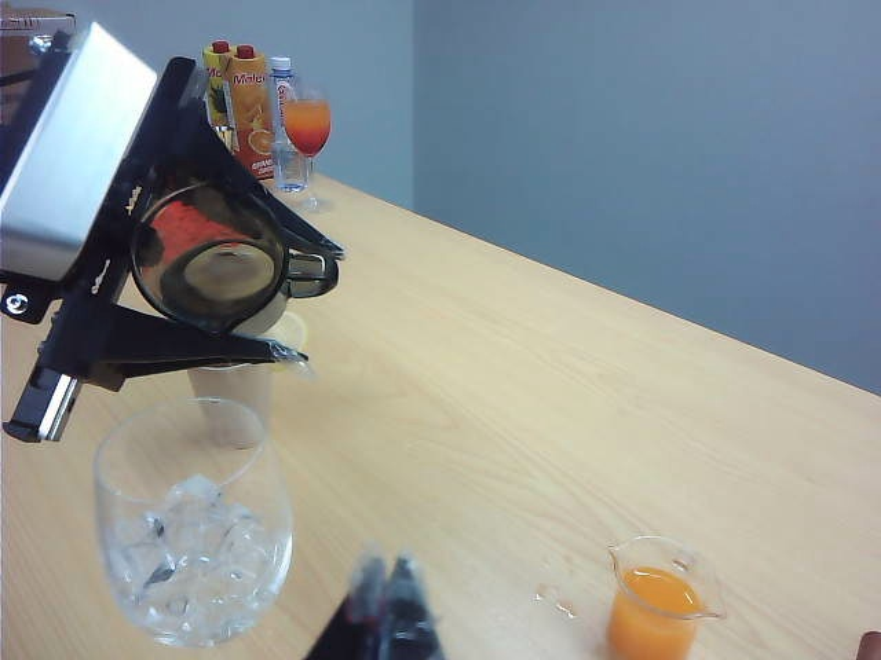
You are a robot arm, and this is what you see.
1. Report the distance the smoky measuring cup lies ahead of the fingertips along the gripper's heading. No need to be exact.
0.17 m
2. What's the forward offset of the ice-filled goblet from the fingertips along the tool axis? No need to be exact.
0.11 m
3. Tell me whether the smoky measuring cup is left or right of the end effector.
Left
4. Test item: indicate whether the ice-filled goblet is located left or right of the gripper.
Left
